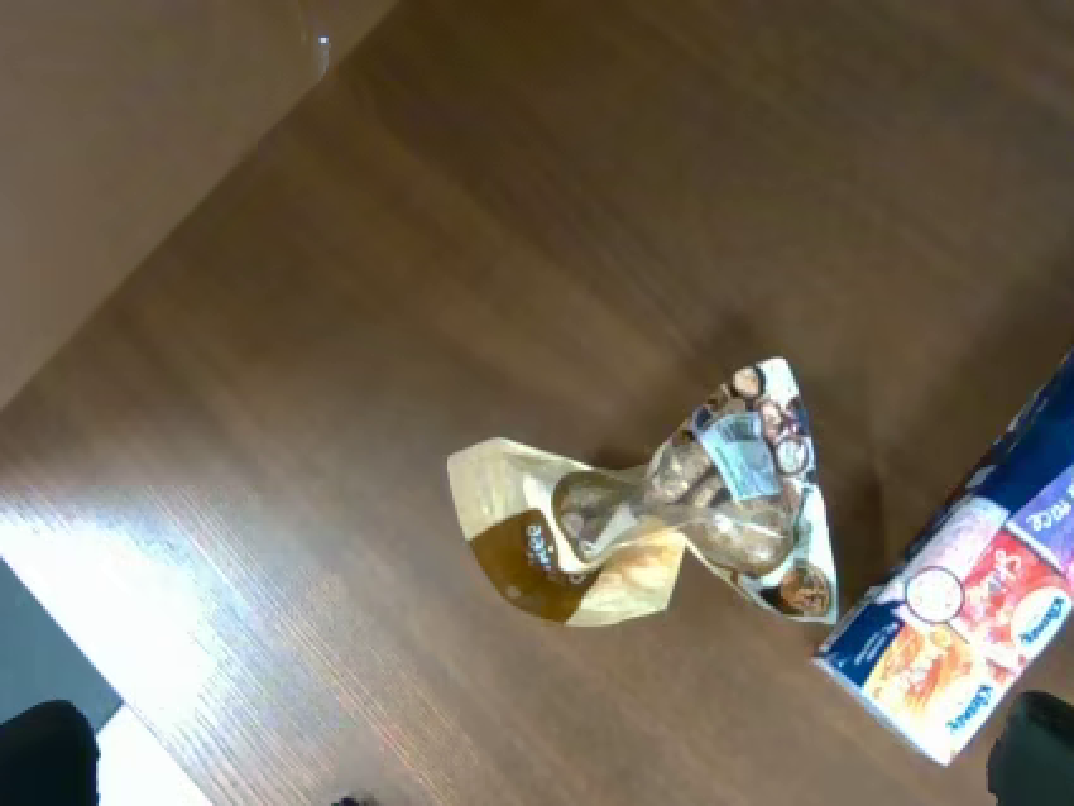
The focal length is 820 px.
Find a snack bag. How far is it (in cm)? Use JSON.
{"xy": [577, 531], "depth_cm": 43.7}
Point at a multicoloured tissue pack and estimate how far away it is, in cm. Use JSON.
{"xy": [948, 627], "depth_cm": 39.3}
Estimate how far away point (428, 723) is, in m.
0.475
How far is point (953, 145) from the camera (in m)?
0.507
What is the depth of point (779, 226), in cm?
51.0
